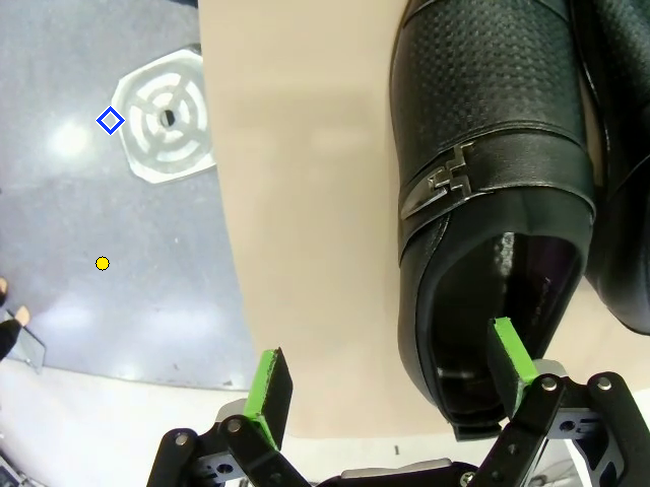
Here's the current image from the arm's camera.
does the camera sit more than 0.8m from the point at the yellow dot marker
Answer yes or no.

Yes.

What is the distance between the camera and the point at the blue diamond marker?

1.08m.

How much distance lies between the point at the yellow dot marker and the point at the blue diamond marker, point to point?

0.59m.

